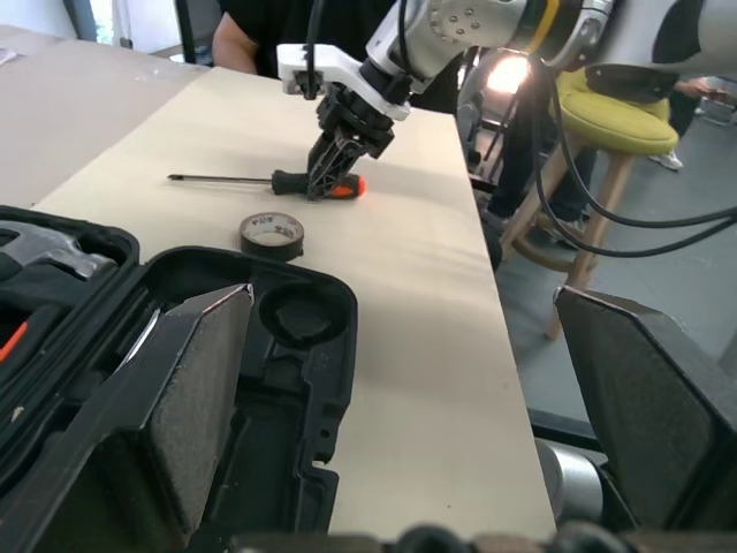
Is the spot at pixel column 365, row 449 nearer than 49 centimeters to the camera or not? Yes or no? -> yes
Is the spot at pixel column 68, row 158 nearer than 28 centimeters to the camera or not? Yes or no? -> no
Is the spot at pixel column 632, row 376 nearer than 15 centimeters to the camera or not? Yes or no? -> yes
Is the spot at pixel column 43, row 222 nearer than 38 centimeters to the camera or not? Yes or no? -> yes
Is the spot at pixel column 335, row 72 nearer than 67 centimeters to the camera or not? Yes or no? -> yes
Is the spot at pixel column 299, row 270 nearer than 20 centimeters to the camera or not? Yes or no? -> no
